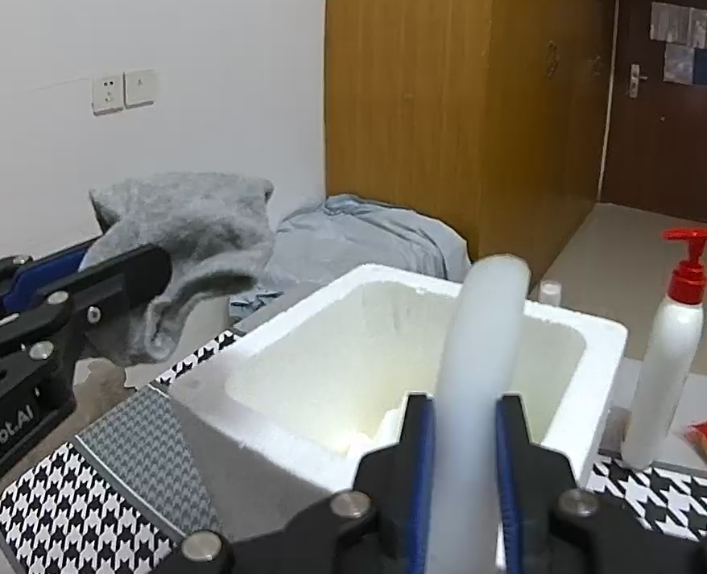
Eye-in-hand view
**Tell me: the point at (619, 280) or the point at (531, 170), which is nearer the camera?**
The point at (531, 170)

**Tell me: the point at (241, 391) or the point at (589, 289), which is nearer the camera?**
The point at (241, 391)

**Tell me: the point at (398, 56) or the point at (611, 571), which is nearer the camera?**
The point at (611, 571)

